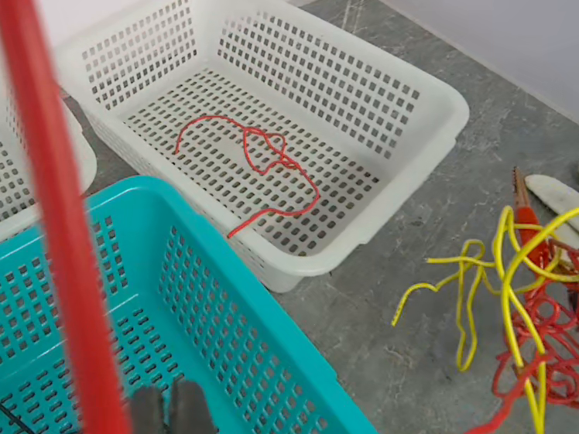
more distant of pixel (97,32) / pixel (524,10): pixel (524,10)
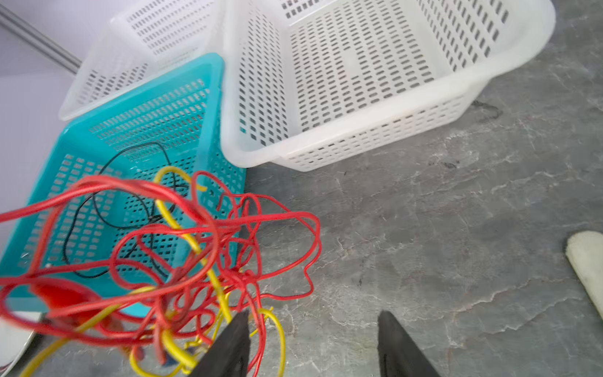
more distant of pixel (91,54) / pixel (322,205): pixel (91,54)
